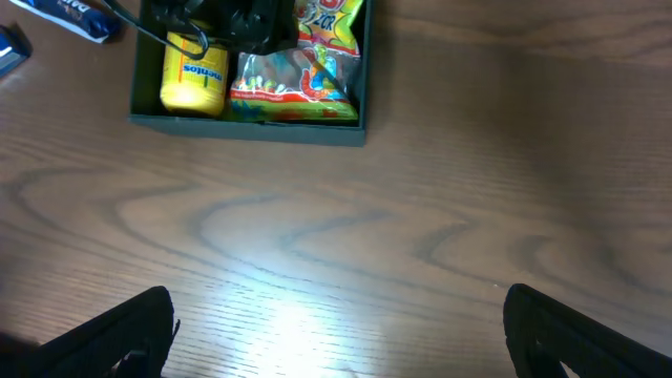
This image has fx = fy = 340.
To center on the blue packet at 85,20, the arm must translate left.
Looking down the gripper's axis, the fingertips are behind the blue packet at 85,20 by 31.1cm.
In the wrist view, the vertical jog that puts the tool tip in line with the blue packet at 85,20 is 8.4cm up.
